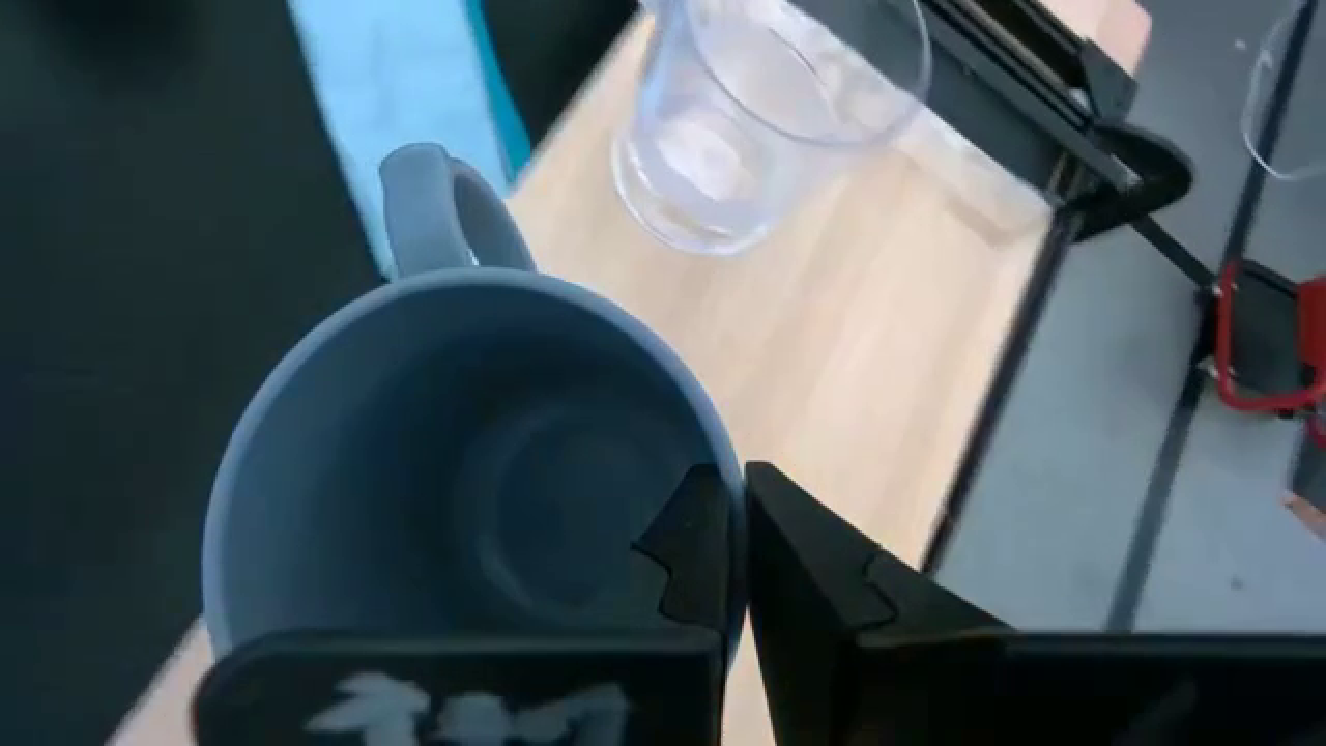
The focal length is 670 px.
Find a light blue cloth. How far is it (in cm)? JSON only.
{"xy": [402, 65], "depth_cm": 36.3}
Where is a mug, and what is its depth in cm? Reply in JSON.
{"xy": [477, 427], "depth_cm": 14.9}
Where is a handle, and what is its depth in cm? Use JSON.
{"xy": [452, 231], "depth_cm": 11.3}
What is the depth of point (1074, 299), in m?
1.65
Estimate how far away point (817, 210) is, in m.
0.27
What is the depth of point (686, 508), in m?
0.09
